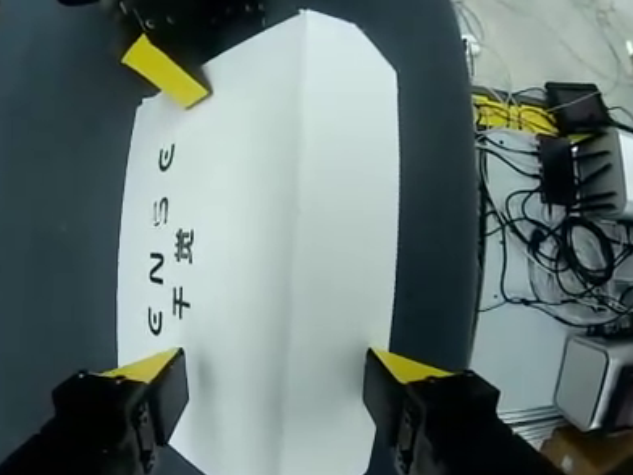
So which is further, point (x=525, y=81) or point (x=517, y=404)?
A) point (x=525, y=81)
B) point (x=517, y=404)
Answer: A)
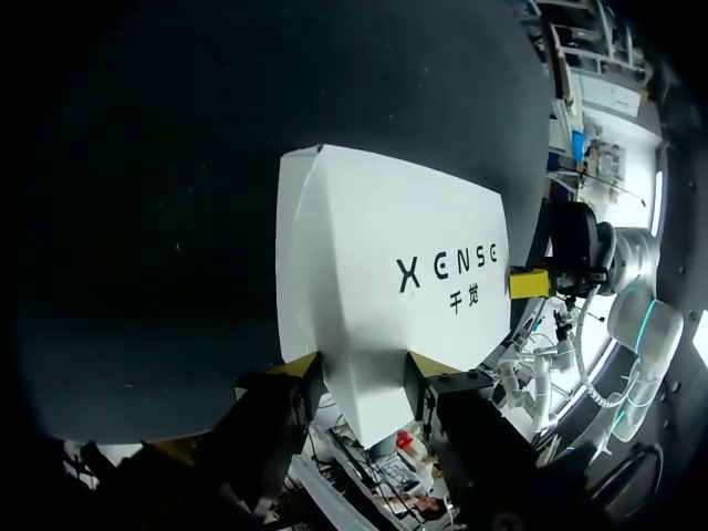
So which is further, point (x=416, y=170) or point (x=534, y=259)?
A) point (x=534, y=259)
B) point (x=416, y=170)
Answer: A)
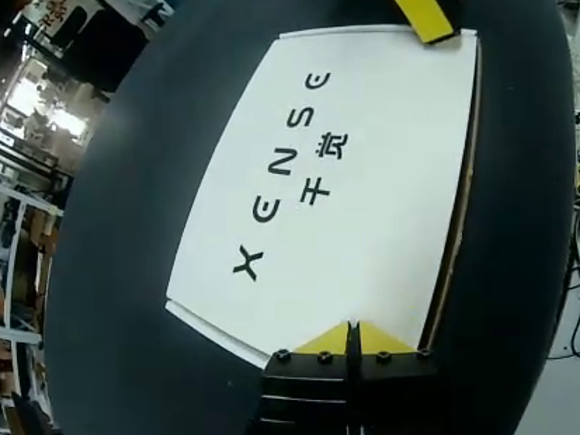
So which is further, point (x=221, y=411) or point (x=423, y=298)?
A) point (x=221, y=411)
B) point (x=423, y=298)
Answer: A)
